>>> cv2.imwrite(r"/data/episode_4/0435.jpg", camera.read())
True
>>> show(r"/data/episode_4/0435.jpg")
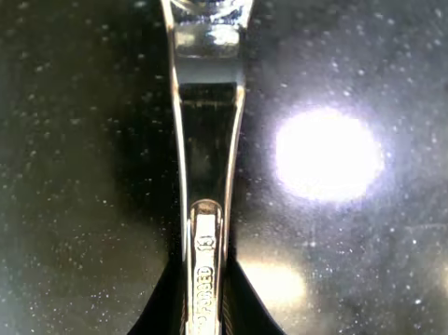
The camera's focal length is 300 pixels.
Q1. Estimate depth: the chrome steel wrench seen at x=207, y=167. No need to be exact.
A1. 8 centimetres from the camera.

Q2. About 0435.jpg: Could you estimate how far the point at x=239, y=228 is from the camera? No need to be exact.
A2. The point at x=239, y=228 sits about 9 centimetres away.

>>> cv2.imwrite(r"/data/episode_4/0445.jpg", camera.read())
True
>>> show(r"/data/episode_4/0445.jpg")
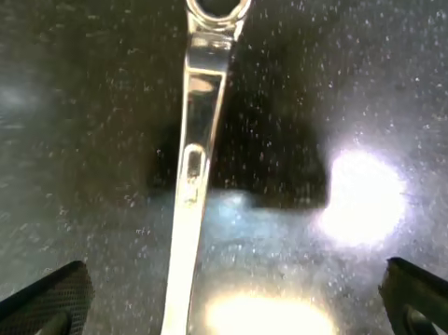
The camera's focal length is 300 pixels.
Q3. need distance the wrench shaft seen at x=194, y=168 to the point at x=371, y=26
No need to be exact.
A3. My estimate is 9 centimetres.

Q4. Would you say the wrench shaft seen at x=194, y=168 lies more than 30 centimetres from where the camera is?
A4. no

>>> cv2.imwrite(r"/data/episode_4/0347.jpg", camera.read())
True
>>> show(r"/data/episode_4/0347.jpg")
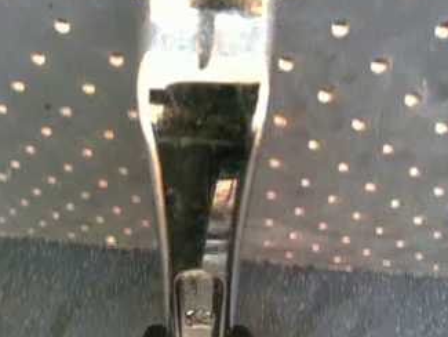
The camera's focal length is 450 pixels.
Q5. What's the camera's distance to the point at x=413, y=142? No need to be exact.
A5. Roughly 16 centimetres from the viewpoint.

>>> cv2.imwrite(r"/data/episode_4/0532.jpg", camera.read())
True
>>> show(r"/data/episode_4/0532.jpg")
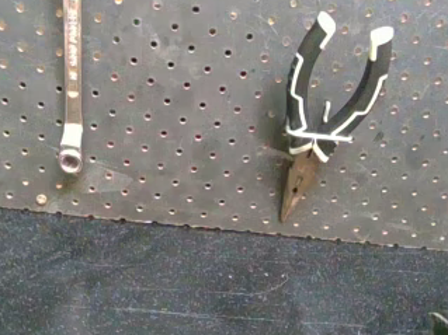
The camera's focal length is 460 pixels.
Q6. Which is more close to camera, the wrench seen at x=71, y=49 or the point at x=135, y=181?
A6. The wrench seen at x=71, y=49.

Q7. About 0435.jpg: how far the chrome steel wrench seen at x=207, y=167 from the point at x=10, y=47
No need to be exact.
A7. The distance is about 6 centimetres.

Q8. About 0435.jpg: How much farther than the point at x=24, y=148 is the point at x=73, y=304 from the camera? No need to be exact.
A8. Something like 2 centimetres.

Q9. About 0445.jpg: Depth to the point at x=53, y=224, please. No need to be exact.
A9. Somewhere near 14 centimetres.

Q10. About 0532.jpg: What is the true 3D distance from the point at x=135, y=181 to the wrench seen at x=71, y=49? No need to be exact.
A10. That's roughly 11 centimetres.

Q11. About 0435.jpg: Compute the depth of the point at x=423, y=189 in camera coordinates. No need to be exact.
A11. 9 centimetres.

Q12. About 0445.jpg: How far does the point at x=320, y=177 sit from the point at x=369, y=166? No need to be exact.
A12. Just about 2 centimetres.

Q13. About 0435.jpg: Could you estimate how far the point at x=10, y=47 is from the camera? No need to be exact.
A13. Its depth is about 7 centimetres.

